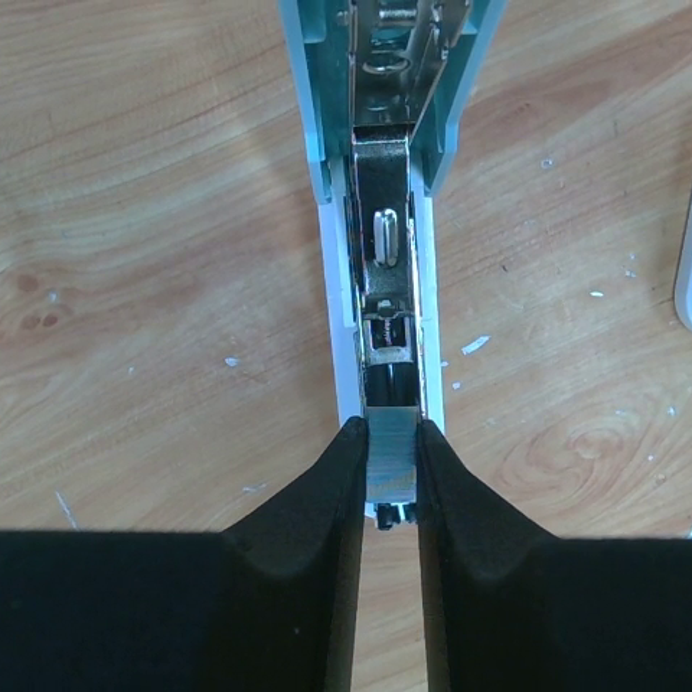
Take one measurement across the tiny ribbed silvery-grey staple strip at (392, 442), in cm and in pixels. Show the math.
Actual size: about 2.5 cm
Edge pixels: (392, 407), (392, 503)
Apparent size = 503 - 407 = 96 px
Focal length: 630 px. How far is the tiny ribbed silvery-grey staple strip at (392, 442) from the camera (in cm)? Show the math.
Distance = focal length * actual size / apparent size = 630 * 2.5 / 96 = 16.4 cm
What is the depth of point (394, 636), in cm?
20.4
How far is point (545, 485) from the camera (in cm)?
19.5
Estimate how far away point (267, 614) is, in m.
0.05
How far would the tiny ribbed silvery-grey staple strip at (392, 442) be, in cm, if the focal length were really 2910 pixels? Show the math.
Distance = focal length * actual size / apparent size = 2910 * 2.5 / 96 = 75.8 cm
